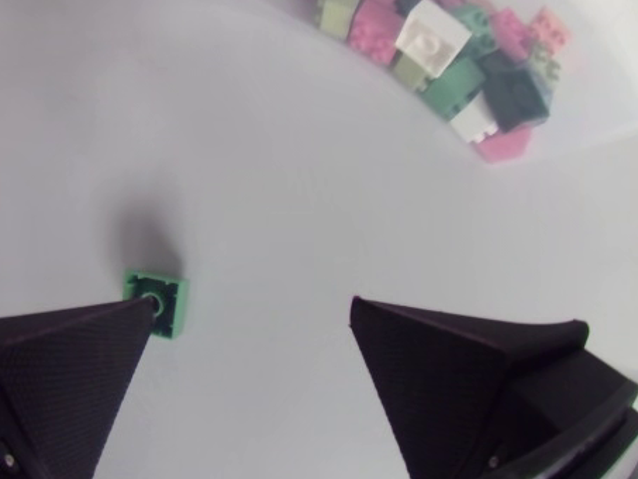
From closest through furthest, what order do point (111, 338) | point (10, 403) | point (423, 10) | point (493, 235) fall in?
point (10, 403) → point (111, 338) → point (423, 10) → point (493, 235)

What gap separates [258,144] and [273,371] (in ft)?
0.432

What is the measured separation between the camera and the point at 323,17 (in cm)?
17.3

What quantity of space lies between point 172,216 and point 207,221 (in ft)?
0.071

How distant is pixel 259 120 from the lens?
0.591ft

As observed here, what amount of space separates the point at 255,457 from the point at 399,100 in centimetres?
24.5

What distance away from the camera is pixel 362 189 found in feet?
0.608

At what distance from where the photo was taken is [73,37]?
0.543 ft

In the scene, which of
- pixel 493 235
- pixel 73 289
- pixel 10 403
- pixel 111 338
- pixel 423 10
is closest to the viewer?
pixel 10 403

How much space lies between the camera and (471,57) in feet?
0.525

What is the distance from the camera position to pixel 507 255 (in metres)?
0.197

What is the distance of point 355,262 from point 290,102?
0.104 metres

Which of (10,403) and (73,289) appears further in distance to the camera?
(73,289)

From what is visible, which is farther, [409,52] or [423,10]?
[409,52]

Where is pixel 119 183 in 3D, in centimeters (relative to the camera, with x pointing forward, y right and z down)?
(16.6, -12.1, -3.4)

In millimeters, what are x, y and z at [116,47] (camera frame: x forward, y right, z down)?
(170, -143, -144)

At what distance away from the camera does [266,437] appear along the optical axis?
0.551ft

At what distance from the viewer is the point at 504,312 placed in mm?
194

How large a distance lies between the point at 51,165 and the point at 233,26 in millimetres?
163

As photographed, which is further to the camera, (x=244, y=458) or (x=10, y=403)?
(x=244, y=458)

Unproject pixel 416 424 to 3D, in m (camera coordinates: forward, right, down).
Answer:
(0.066, 0.025, 0.044)

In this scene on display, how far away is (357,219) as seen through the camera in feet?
0.603

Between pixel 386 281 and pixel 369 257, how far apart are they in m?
0.017
